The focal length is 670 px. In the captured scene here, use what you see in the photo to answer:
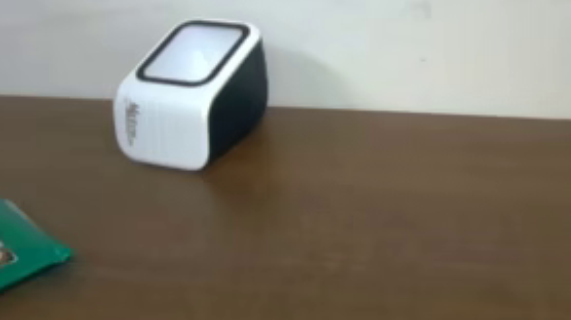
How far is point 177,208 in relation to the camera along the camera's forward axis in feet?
1.676

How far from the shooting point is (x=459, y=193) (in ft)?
1.588

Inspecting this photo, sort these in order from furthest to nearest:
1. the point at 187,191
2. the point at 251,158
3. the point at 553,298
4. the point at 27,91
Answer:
the point at 27,91 → the point at 251,158 → the point at 187,191 → the point at 553,298

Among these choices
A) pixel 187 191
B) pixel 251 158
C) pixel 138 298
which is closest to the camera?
pixel 138 298

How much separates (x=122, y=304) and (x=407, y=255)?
0.567 ft

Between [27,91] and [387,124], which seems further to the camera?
[27,91]

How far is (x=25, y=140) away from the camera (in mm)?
655

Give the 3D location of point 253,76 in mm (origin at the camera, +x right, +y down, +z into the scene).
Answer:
(-24, -71, 595)

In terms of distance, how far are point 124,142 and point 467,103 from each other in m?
0.302

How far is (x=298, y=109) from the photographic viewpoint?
0.659 metres

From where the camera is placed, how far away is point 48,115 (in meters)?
0.703

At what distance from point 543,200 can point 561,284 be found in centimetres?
10.4

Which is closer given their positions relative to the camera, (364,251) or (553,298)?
(553,298)

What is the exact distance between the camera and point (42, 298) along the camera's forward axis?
0.431m

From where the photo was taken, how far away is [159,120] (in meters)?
0.555

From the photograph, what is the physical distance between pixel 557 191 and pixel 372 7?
23.9 cm

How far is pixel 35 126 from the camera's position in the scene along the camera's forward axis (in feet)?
2.243

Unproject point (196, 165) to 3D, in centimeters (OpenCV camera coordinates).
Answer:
(-6.7, 0.5, 55.3)

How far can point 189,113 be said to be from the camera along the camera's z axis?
1.762ft

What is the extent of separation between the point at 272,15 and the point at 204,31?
0.067 meters

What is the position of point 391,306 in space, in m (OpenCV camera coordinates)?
(0.061, 0.085, 0.378)

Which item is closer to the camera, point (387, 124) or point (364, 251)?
point (364, 251)

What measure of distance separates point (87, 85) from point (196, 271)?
0.360 metres
